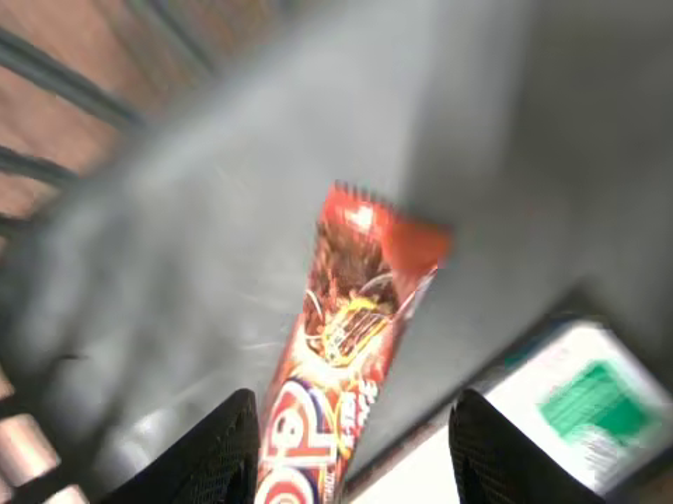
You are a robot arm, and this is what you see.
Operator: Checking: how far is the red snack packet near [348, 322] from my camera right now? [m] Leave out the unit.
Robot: 0.179
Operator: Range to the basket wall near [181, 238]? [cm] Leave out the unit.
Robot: 20.0
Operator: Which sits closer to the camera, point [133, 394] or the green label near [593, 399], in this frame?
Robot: green label near [593, 399]
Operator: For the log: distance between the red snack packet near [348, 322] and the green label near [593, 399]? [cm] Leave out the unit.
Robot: 9.8
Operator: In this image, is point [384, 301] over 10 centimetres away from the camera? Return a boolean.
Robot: true
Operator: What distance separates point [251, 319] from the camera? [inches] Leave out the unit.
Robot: 7.8
